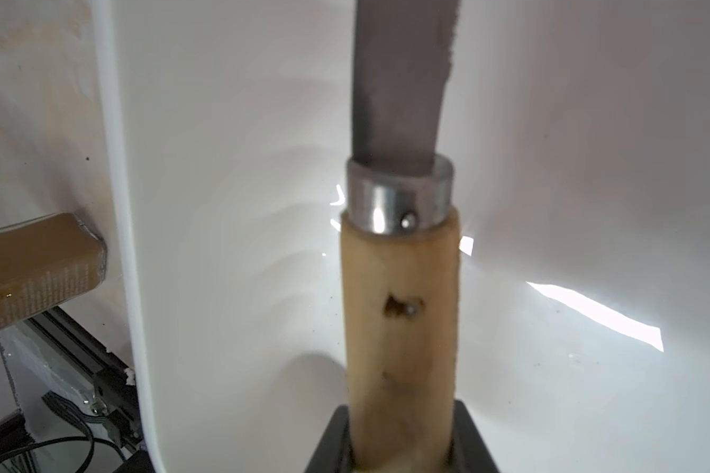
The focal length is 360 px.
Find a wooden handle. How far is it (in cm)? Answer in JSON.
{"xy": [399, 272], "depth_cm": 5.6}
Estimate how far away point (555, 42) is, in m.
0.095
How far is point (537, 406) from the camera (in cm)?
13.3
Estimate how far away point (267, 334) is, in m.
0.151
